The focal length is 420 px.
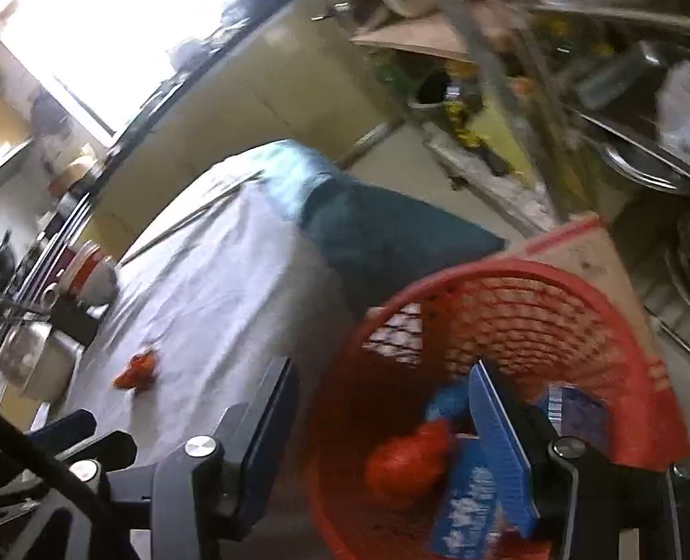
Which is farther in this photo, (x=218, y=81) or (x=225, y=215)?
(x=218, y=81)

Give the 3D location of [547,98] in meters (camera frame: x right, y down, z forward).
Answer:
(0.249, -0.224, 0.440)

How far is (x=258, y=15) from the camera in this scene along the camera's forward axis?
4.591 feet

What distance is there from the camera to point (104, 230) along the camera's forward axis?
1598 millimetres

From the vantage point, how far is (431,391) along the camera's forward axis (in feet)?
1.208

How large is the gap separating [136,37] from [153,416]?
2.208 meters

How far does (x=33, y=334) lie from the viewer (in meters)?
0.665

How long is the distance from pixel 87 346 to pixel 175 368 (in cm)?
46.6

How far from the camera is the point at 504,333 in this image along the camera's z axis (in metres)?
0.334

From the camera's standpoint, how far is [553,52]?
628 millimetres

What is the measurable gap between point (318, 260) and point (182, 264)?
0.316 metres

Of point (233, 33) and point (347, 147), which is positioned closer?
point (233, 33)

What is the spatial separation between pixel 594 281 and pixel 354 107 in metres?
1.489

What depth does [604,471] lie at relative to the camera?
62 millimetres

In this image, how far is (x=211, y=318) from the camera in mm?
416

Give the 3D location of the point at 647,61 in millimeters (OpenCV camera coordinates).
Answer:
(410, -297, 402)

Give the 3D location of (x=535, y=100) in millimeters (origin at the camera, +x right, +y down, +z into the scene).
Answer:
(242, -229, 460)

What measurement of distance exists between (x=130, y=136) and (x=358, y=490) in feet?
5.784

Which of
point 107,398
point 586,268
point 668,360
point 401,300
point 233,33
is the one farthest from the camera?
point 233,33

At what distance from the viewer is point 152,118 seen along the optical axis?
4.928ft

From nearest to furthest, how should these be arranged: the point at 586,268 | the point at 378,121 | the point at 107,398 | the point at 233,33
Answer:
the point at 586,268 → the point at 107,398 → the point at 233,33 → the point at 378,121

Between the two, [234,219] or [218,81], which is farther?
[218,81]

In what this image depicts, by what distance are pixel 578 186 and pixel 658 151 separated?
238 mm
